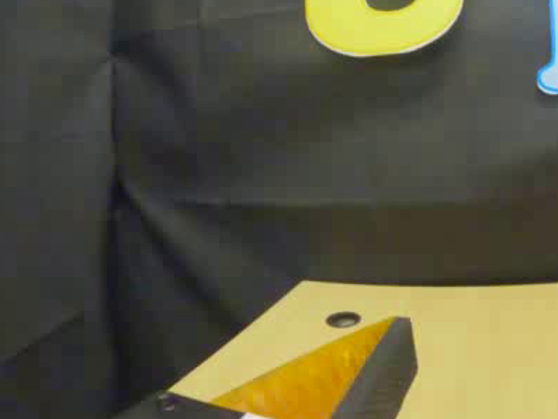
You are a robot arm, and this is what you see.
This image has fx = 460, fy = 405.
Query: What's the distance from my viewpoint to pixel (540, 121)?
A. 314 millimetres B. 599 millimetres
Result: B.
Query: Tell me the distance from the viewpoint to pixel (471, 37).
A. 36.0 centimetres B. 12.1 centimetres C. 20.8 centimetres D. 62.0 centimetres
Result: D.
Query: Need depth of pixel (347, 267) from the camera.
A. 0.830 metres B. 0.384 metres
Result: A.
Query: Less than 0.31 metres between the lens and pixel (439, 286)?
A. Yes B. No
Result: B.
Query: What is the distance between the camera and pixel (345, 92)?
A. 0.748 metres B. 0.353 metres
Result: A.
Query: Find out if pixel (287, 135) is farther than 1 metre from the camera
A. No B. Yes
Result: A.
